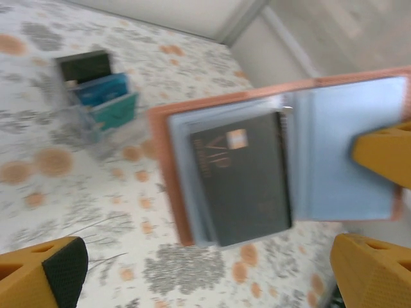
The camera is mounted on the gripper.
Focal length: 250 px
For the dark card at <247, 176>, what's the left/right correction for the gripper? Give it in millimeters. right: 24 millimeters
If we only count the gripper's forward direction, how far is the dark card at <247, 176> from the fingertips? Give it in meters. roughly 0.061 meters
